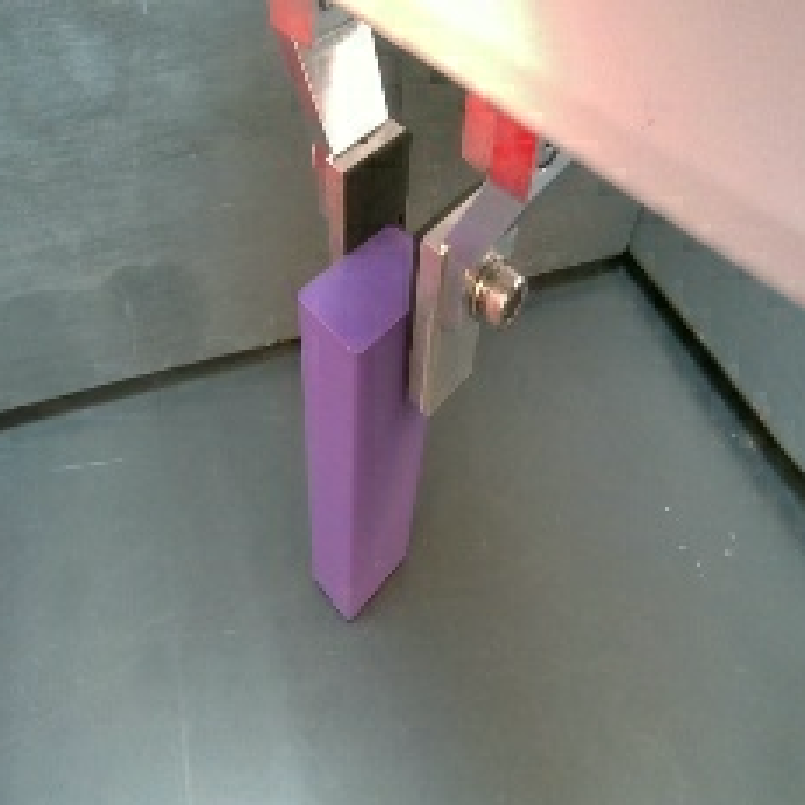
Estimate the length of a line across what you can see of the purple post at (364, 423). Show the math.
True size: about 3.6 cm
Endpoints: (305, 426), (424, 420)
Size in the image = sqrt((424 - 305)^2 + (426 - 420)^2) = 119 px
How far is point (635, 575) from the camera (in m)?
0.207
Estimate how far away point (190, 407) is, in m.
0.250
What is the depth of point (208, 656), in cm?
19.2
